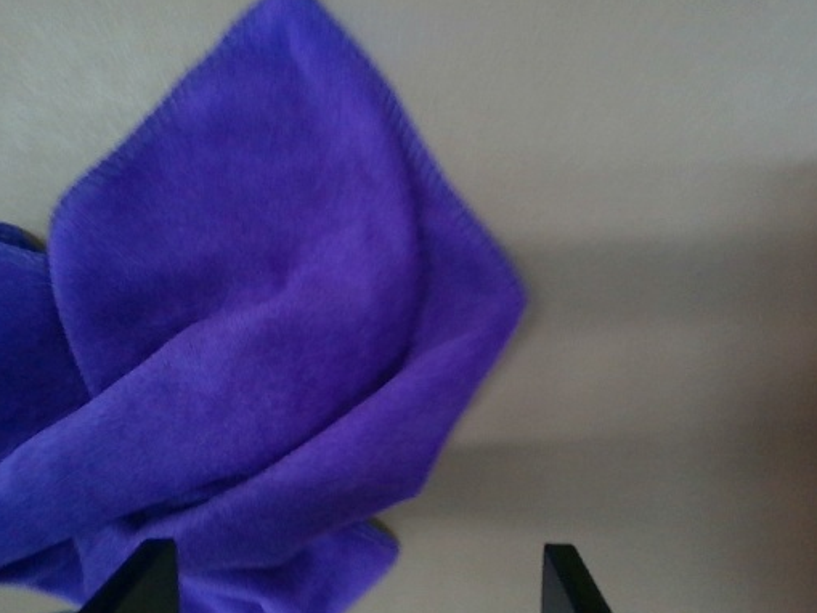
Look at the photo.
<question>Where does the cloth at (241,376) sit, left or right, with respect to the gripper?</question>
<answer>left</answer>
<question>tell me up or down in the wrist image to point at the cloth</question>
<answer>up</answer>
